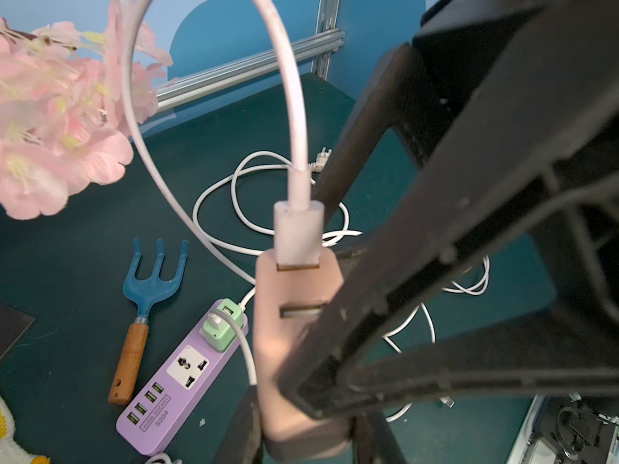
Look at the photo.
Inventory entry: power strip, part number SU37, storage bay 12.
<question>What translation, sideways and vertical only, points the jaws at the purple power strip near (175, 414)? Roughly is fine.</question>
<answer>Left by 13 centimetres, down by 21 centimetres</answer>
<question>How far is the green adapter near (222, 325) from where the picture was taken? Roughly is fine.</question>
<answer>33 centimetres</answer>
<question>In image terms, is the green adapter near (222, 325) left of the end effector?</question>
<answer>Yes</answer>
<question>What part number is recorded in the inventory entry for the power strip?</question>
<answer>The recorded part number is SU37.</answer>
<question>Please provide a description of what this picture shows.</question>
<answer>A black gripper holds a pinkish device with a white cable plugged into it above a dark green surface, on which lie a purple power strip, a small blue hand fork with a wooden handle, and white cables, with pink artificial-looking flowers at the upper left.</answer>
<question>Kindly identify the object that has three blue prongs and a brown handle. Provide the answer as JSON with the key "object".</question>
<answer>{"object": "hand fork"}</answer>
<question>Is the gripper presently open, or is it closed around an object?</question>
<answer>Closed around an object</answer>
